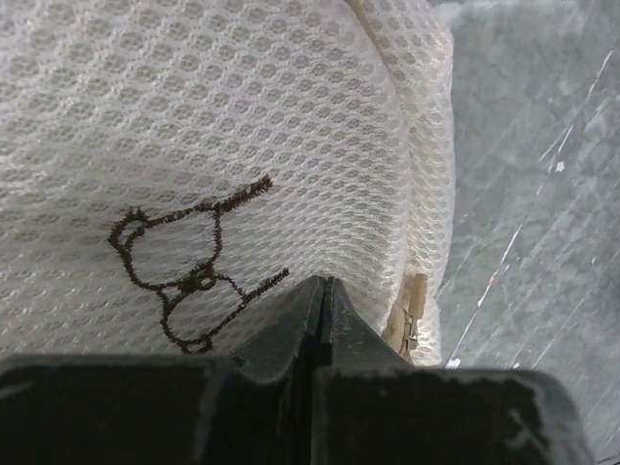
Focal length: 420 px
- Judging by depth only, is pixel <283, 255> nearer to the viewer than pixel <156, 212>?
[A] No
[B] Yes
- A
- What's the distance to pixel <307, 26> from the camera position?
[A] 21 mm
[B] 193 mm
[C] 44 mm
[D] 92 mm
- D
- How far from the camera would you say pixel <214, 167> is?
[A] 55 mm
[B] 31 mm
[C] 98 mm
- C
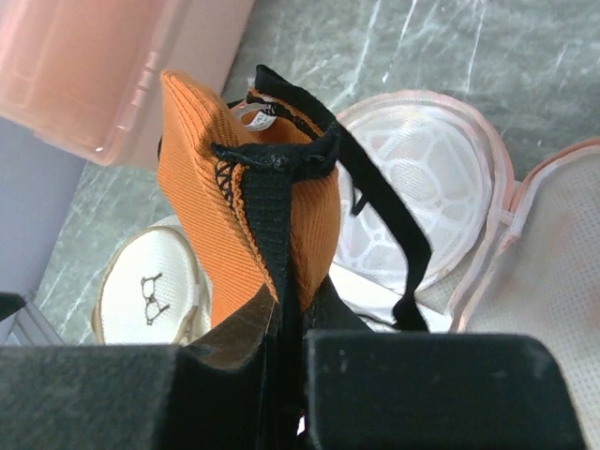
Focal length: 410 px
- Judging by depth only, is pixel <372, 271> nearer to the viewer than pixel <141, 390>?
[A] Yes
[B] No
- B
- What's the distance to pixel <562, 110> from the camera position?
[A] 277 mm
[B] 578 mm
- A
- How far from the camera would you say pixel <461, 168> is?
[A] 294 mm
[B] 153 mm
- A
